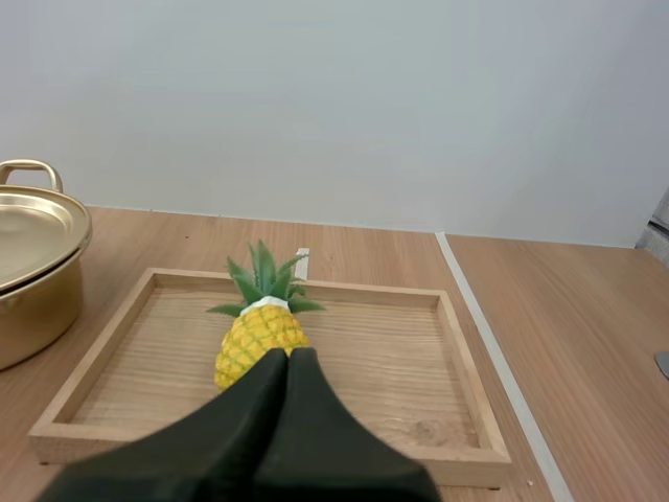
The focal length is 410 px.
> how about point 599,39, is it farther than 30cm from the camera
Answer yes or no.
Yes
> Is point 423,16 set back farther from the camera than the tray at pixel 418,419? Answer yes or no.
Yes
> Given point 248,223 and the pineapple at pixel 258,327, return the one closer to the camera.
pineapple at pixel 258,327
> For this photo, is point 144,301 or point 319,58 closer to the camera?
point 144,301
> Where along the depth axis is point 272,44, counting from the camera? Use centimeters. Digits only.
38.7
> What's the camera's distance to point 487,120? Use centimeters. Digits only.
42.6
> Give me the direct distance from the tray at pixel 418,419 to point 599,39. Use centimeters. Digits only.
39.4
